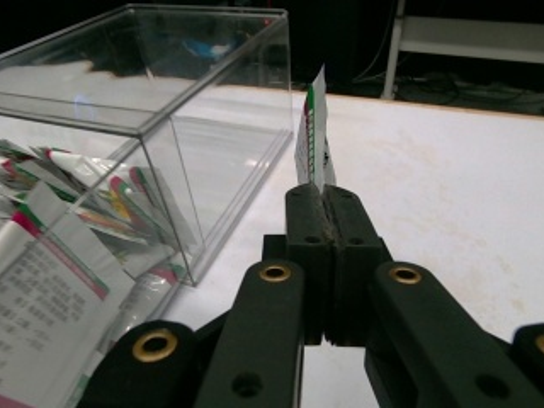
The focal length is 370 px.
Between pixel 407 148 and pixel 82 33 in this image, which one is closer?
pixel 82 33

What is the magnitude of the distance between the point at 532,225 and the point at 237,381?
0.908ft

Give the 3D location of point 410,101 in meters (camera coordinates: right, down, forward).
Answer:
(0.678, -0.503, 1.771)

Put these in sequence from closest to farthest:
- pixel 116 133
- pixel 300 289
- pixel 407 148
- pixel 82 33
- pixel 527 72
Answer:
1. pixel 300 289
2. pixel 116 133
3. pixel 82 33
4. pixel 407 148
5. pixel 527 72

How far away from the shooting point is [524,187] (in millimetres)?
280

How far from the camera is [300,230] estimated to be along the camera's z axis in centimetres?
8.6

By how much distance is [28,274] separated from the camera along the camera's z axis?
12.7cm

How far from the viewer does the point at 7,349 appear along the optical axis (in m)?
0.125

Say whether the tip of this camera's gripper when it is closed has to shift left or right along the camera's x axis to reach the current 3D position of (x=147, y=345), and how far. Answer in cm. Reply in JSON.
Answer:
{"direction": "left", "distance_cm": 3.3}

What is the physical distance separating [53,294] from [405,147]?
0.292 meters

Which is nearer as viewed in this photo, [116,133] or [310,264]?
[310,264]

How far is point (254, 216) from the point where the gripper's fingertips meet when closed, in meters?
0.166

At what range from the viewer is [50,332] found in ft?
0.457

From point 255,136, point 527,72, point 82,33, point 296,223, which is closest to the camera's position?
point 296,223

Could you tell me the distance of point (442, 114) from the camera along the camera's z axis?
1.215 ft

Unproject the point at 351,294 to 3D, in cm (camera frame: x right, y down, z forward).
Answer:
(1.7, 2.0, 7.9)

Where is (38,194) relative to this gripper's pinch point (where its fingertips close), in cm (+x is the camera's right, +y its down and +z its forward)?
(-9.5, -1.0, 2.0)

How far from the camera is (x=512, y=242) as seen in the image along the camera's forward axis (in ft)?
0.788

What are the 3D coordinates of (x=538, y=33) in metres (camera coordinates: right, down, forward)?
(1.052, -0.676, 1.402)

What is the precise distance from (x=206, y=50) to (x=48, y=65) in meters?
0.124

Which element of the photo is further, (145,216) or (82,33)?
(82,33)

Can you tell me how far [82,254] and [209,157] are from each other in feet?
0.298

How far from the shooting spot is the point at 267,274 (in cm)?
7.4

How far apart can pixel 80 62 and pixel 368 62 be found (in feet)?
5.788

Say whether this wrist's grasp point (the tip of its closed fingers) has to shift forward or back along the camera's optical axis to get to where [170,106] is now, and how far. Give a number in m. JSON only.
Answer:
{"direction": "forward", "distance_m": 0.065}

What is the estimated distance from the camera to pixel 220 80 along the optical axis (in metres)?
0.211

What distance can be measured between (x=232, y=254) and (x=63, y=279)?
0.394ft
